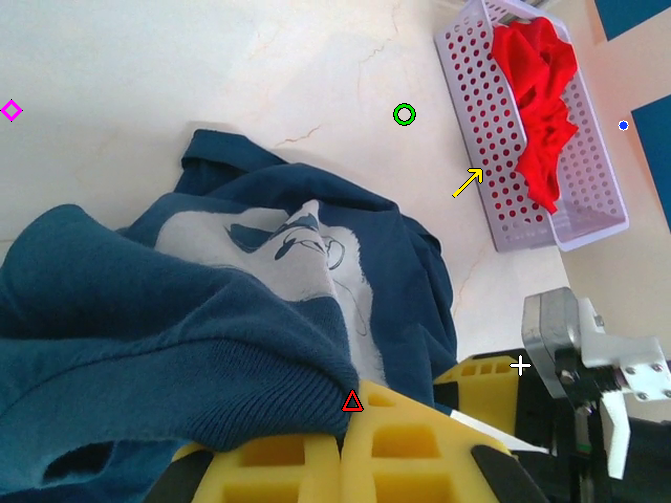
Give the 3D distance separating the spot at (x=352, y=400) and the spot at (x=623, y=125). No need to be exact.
28 inches
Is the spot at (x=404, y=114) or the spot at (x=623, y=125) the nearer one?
the spot at (x=404, y=114)
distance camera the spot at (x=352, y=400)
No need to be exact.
3 inches
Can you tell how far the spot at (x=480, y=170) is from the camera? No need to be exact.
21 inches
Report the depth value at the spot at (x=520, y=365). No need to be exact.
10 inches
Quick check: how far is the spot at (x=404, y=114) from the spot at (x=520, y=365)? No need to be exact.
13 inches
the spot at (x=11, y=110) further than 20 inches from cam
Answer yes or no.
no
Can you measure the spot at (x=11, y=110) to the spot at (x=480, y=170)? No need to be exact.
19 inches
